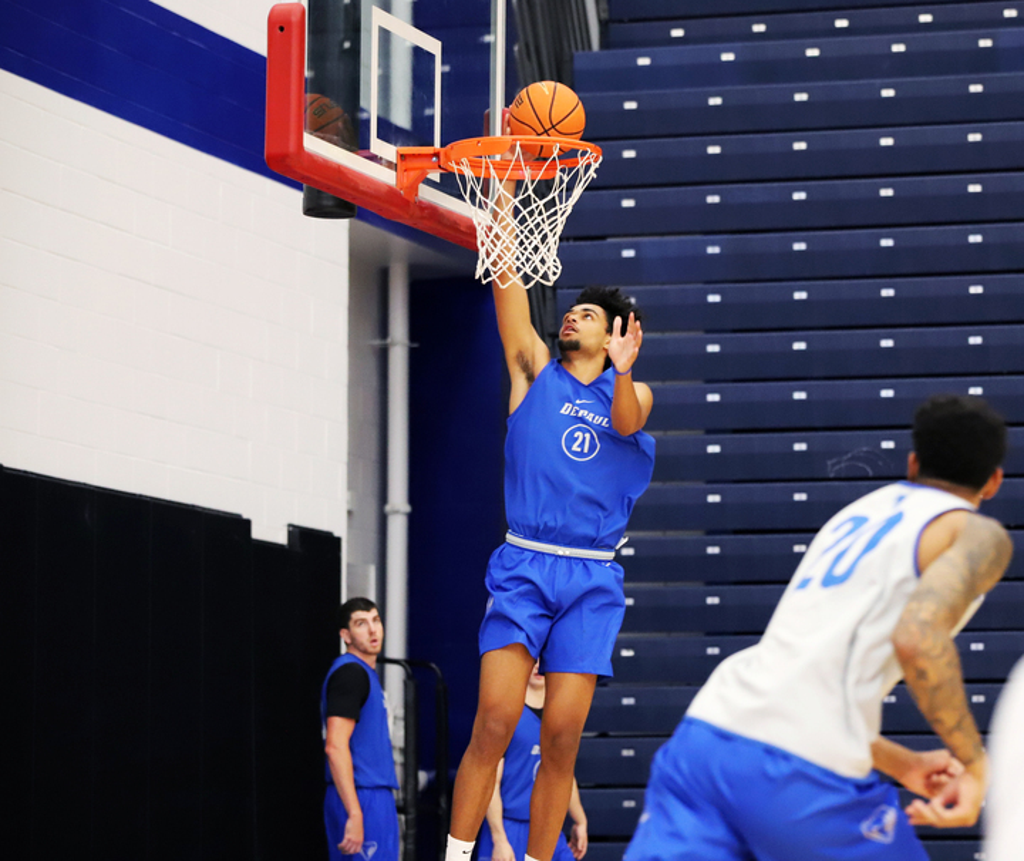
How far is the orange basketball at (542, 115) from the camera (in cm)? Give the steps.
Edges: (546, 80), (546, 157)
Real span ≈ 29.5 cm
Apparent span = 157 - 80 = 77 px
Focal length ≈ 2960 px
Distance from the camera = focal length * real span / apparent span = 2960 * 29.5 / 77 = 1134.0 cm
